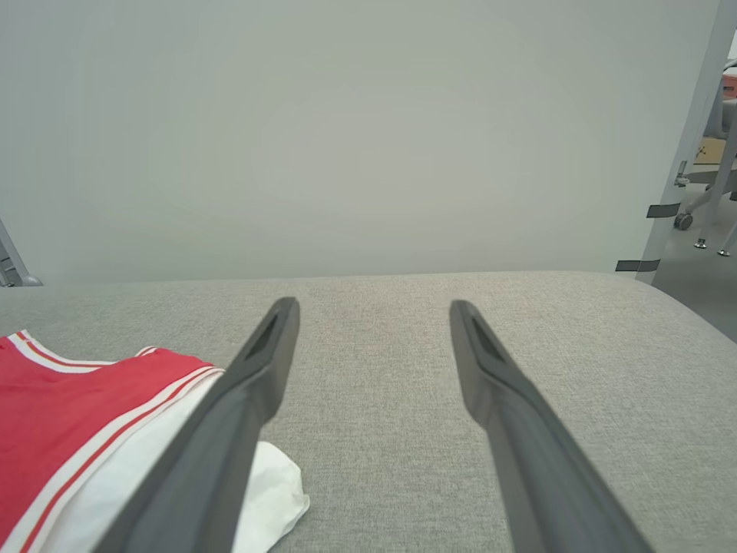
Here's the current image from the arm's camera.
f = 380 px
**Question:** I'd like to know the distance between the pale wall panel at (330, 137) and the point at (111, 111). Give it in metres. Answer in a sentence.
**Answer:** A straight line from the pale wall panel at (330, 137) to the point at (111, 111) would be 0.357 metres long.

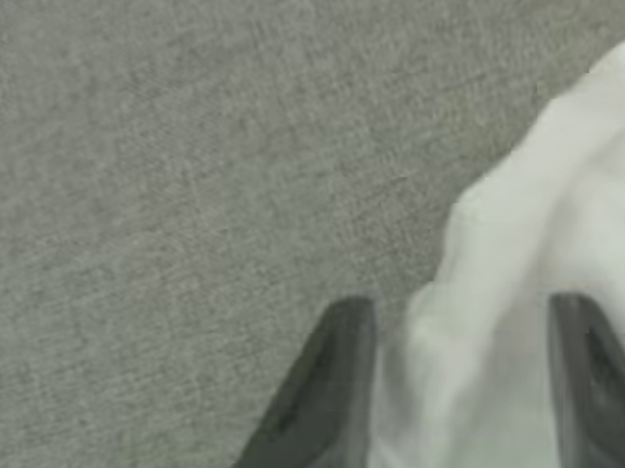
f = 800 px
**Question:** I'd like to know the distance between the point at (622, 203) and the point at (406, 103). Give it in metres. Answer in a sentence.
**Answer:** A straight line from the point at (622, 203) to the point at (406, 103) would be 0.039 metres long.

